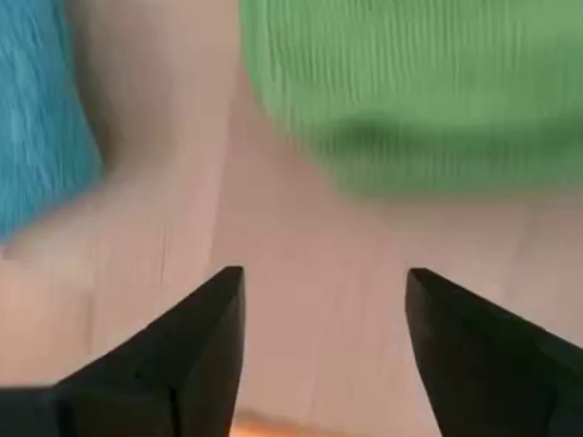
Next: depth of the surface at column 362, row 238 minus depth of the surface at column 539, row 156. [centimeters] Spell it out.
Two centimetres
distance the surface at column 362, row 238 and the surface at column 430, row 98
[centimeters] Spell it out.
Four centimetres
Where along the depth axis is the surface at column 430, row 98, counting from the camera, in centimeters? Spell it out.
Thirteen centimetres
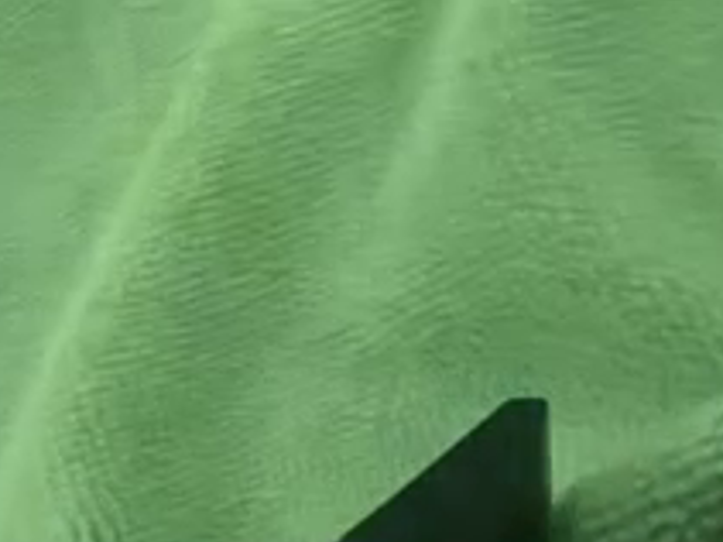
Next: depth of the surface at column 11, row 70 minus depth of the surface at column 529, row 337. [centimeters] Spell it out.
Six centimetres
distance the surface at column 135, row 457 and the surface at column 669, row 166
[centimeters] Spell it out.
Eight centimetres
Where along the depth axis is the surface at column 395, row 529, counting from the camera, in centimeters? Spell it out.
Eight centimetres
